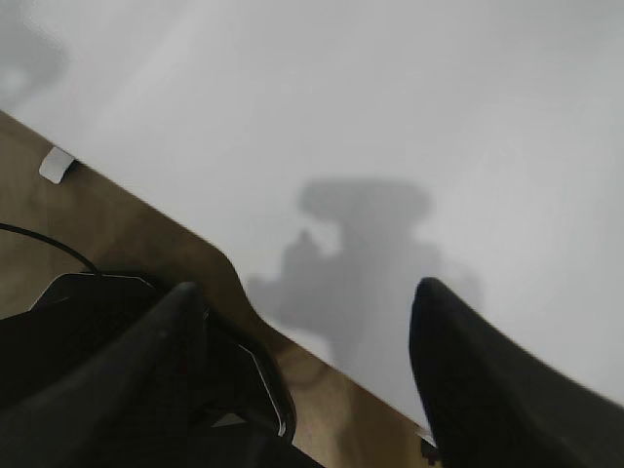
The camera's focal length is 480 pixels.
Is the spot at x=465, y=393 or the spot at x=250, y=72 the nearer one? The spot at x=465, y=393
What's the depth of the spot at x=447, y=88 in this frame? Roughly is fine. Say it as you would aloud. Thirty-five centimetres
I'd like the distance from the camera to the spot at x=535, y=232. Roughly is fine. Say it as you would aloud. Thirty-two centimetres
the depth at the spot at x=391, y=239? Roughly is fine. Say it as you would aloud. Thirty-two centimetres
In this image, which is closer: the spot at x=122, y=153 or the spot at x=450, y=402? The spot at x=450, y=402
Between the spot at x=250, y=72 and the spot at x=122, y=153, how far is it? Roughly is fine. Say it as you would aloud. Eleven centimetres
